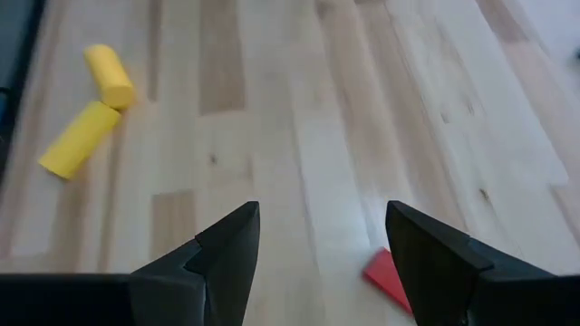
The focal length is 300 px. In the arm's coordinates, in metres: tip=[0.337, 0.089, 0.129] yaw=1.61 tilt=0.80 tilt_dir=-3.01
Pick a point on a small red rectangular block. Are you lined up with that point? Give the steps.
Small red rectangular block: at (381, 274)
Where the gripper would land, going straight down: (322, 259)
Error right in the picture: about 0.042 m
Error up in the picture: about -0.013 m
Picture right, in the arm's axes = (cos(yaw), sin(yaw)) = (cos(1.61), sin(1.61)) = (-0.039, 0.999)
Picture up, in the arm's axes = (-sin(yaw), cos(yaw)) = (-0.999, -0.039)
Move = error right * picture right + error up * picture up = 0.042 * (-0.039, 0.999) + (-0.013) * (-0.999, -0.039) = (0.011, 0.042) m
Target = tip + move = (0.337, 0.089) + (0.011, 0.042) = (0.348, 0.131) m
Distance to move = sqrt(0.011^2 + 0.042^2) = 0.043 m
Lined up (within 0.02 m)? 0.043 >= 0.02, so no
